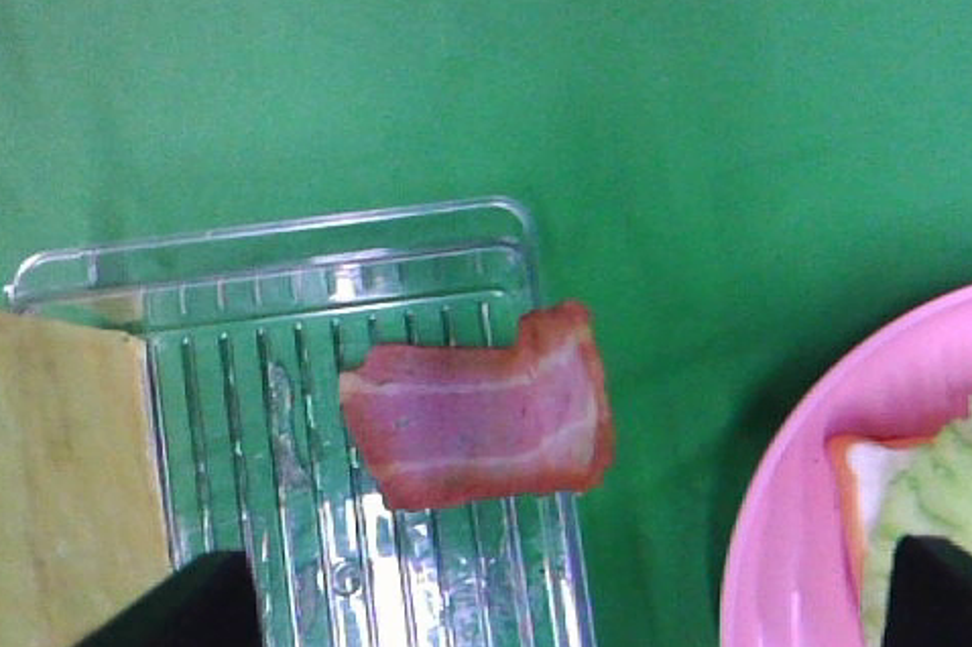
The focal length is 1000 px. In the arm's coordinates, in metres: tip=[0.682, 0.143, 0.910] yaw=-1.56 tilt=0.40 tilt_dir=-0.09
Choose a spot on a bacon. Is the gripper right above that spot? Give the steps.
Bacon: at (452, 426)
Where the gripper would land: (529, 487)
Gap right in the image ≈ -0.022 m
Gap up in the image ≈ 0.014 m
Image right, in the arm's axes = (cos(yaw), sin(yaw)) = (cos(-1.56), sin(-1.56)) = (0.011, -1.000)
Image up, in the arm's axes = (-sin(yaw), cos(yaw)) = (1.000, 0.011)
Move = gap right · image right + gap up · image up = -0.022 · (0.011, -1.000) + 0.014 · (1.000, 0.011) = (0.014, 0.022) m
Target = tip + move = (0.682, 0.143) + (0.014, 0.022) = (0.696, 0.165) m
Length of the move = √(0.014² + 0.022²) = 0.026 m
Lined up (within 0.02 m)? 0.026 ≥ 0.02, so no
